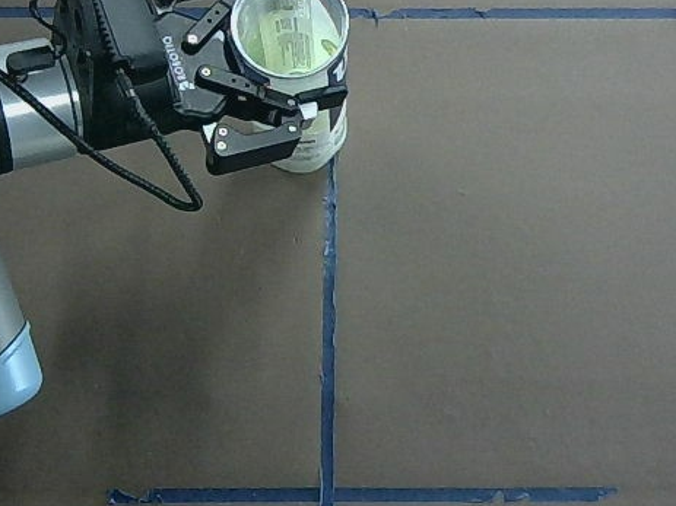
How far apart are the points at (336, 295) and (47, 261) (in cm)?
23.4
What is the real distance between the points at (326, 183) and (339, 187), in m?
0.011
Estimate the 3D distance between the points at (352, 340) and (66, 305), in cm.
22.7
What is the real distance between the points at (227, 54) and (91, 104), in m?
0.107
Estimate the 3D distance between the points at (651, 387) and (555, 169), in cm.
18.8
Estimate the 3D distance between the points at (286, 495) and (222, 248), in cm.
19.5
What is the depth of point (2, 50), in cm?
59.4
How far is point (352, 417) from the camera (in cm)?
77.4
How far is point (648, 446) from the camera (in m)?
0.769
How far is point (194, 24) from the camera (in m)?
0.659
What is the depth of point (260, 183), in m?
0.847
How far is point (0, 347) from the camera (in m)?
0.654
